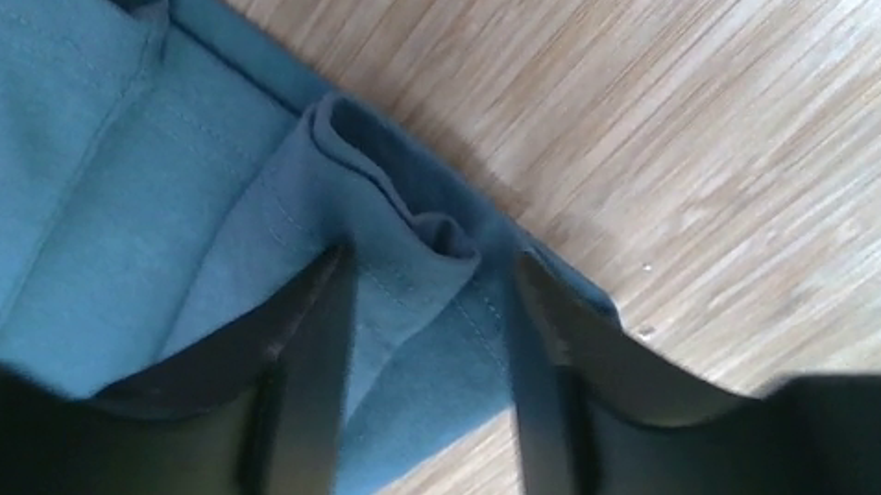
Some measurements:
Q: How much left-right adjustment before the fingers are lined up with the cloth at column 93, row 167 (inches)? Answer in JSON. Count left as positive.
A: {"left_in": 2.9}
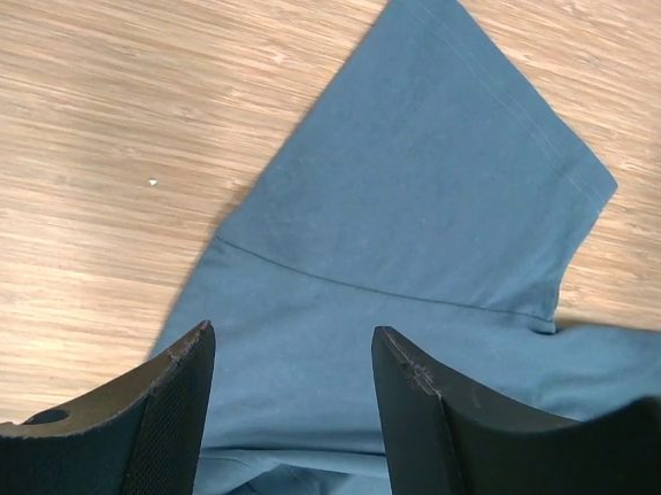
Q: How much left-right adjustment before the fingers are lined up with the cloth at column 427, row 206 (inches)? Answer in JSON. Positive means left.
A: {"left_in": -3.1}
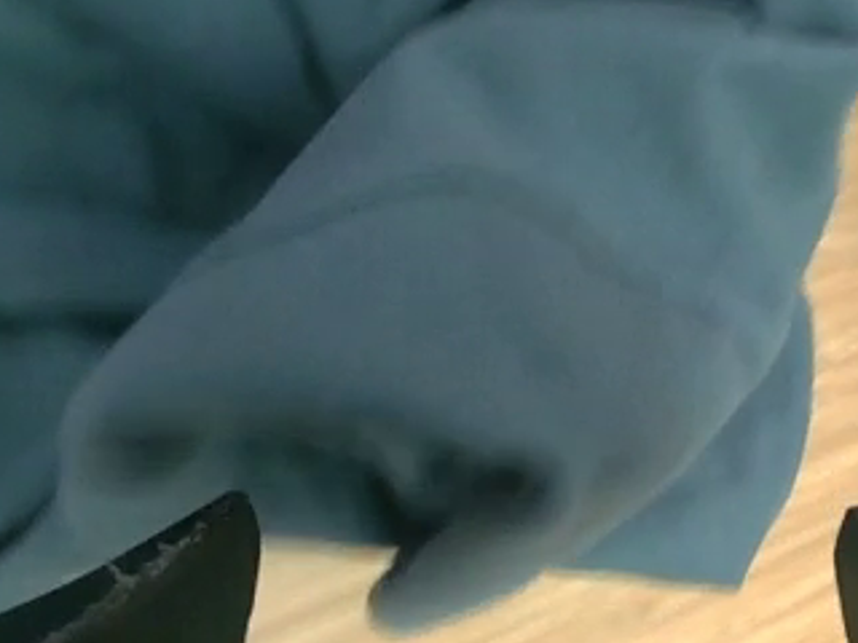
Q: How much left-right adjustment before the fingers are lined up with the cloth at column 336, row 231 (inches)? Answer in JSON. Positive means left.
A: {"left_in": 1.3}
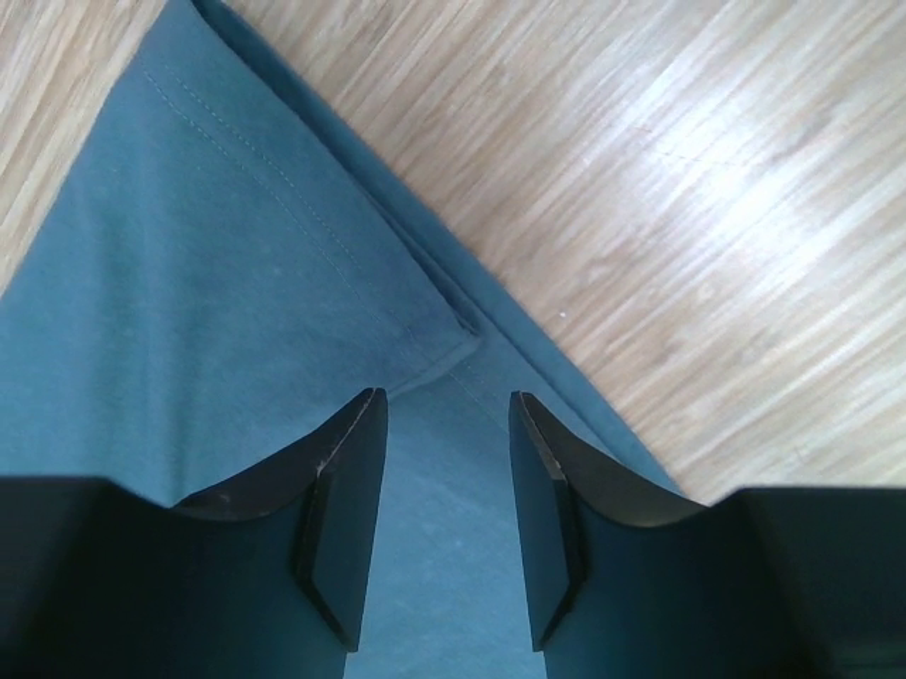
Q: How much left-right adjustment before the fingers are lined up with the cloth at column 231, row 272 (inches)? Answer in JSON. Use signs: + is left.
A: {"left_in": 2.7}
